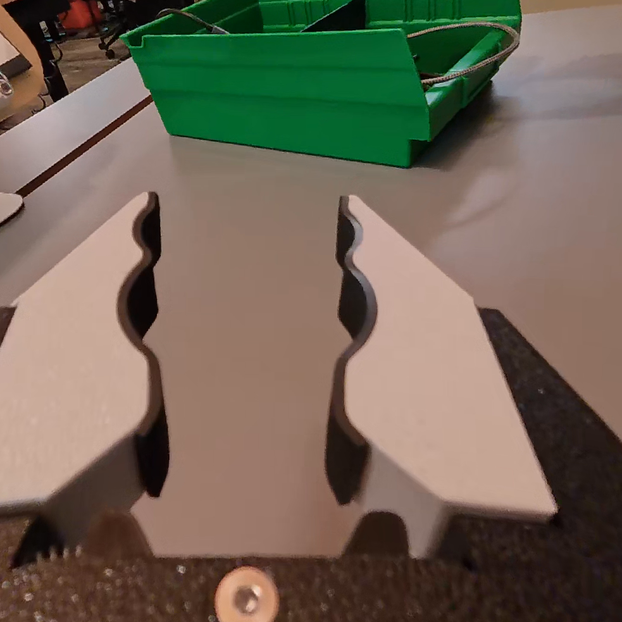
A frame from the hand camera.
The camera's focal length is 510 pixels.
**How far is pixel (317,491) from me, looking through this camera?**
About 8.2 in.

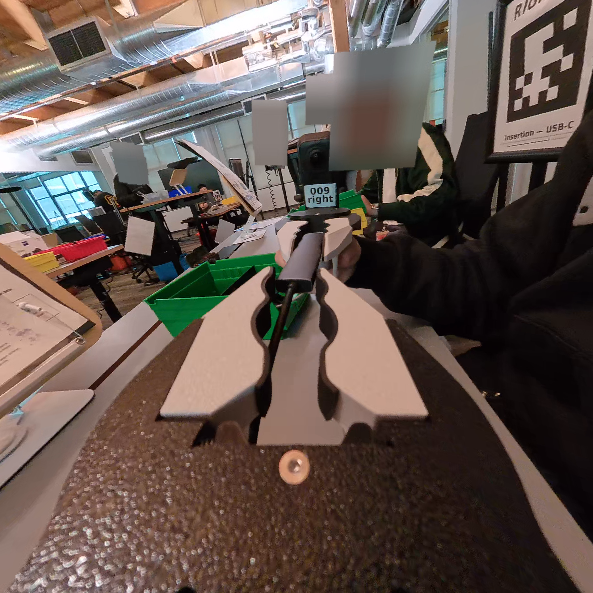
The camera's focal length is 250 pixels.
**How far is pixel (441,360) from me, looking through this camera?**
About 12.9 in.

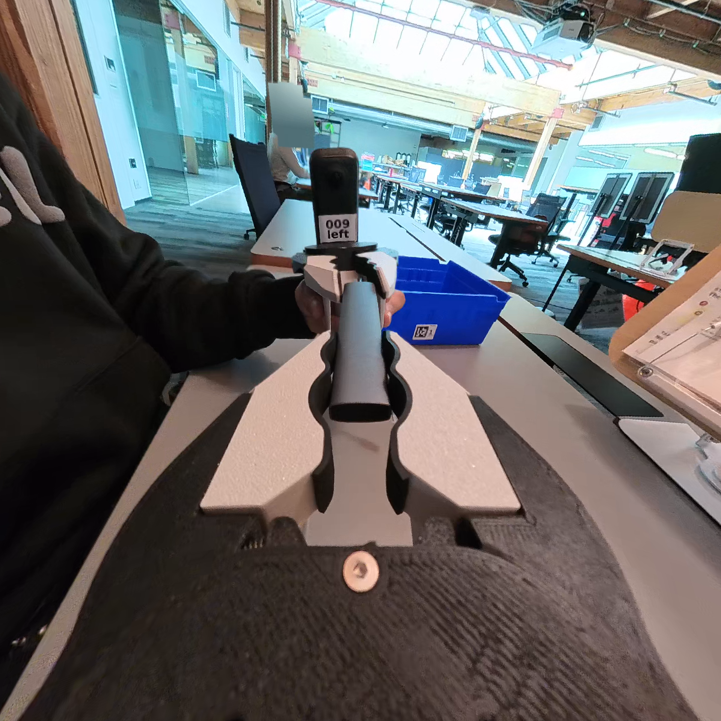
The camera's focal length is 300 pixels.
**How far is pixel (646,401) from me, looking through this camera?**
About 19.6 in.

